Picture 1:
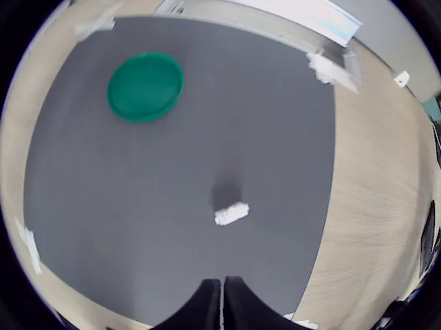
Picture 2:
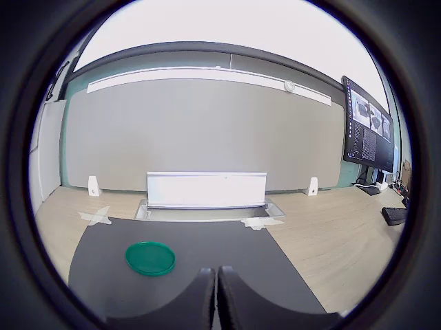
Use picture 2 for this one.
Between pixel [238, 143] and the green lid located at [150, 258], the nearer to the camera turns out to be the green lid located at [150, 258].
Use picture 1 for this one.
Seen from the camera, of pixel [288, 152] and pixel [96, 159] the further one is pixel [288, 152].
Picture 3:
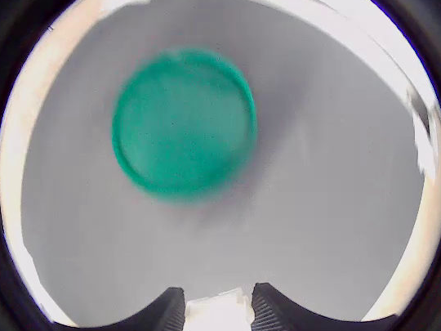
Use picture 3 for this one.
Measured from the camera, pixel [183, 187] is 12.5 centimetres away.
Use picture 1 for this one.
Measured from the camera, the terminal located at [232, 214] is 21.5 centimetres away.
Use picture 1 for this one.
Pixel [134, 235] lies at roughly 19.6 centimetres from the camera.
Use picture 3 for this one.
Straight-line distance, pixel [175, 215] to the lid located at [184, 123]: 5.2 centimetres.
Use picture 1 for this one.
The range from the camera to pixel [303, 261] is 22.1 centimetres.
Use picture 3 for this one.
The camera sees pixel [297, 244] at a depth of 12.5 centimetres.
